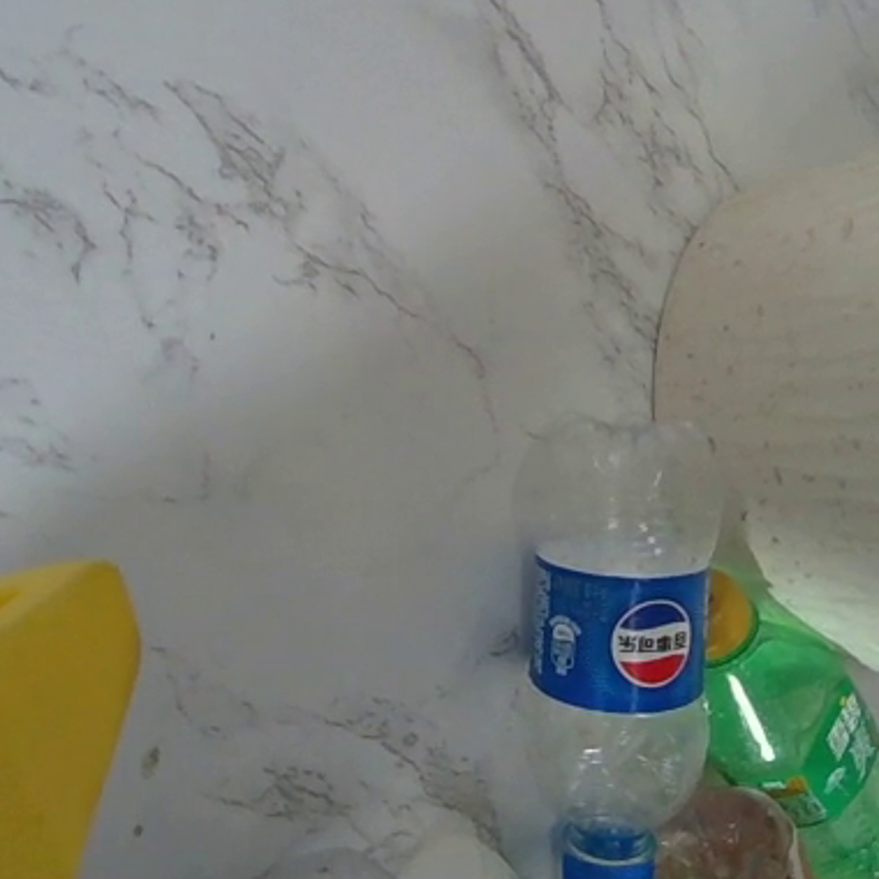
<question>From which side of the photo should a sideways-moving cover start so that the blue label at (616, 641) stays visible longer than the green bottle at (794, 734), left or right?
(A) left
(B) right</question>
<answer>B</answer>
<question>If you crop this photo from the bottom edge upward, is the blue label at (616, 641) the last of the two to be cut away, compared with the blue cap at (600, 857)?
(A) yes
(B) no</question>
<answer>A</answer>
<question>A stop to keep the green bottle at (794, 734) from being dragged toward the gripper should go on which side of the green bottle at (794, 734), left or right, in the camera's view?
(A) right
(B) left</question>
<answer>B</answer>
